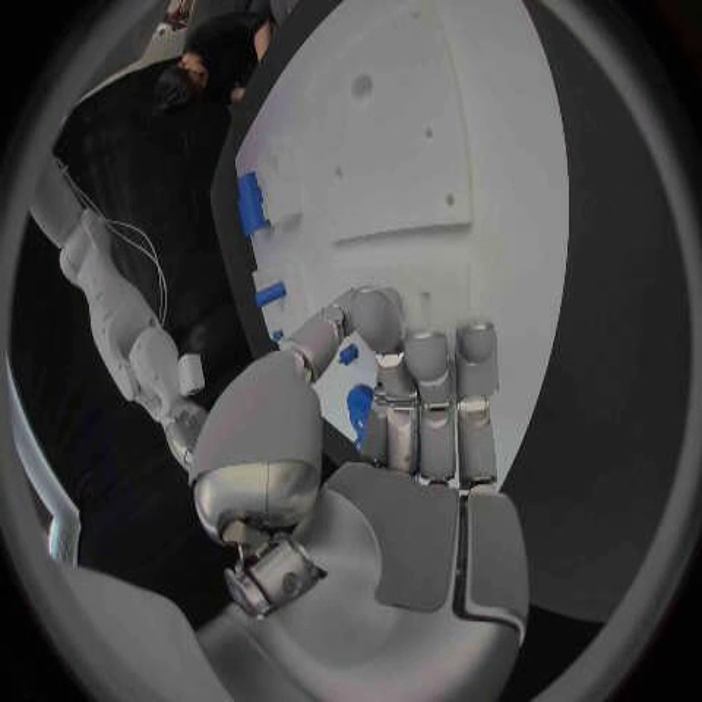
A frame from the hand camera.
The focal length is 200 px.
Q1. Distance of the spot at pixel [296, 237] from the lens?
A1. about 198 mm

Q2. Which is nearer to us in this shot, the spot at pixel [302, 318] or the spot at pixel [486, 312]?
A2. the spot at pixel [486, 312]

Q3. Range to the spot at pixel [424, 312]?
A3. about 124 mm

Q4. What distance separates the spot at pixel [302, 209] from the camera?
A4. about 173 mm

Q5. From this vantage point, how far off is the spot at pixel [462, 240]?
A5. about 93 mm

